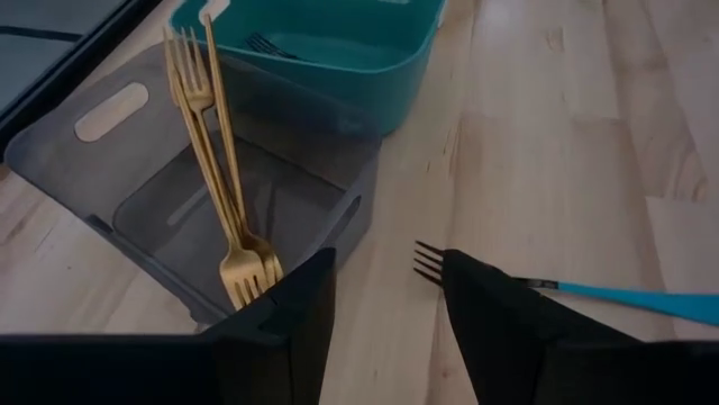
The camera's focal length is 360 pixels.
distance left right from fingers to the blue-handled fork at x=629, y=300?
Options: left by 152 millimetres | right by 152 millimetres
right by 152 millimetres
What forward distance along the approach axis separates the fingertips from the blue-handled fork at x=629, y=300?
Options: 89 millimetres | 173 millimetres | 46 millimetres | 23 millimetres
89 millimetres
